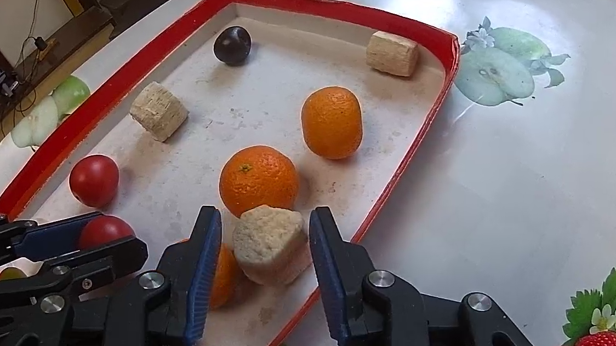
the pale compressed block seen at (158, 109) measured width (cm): 3
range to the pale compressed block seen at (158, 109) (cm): 20
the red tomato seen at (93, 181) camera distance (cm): 18
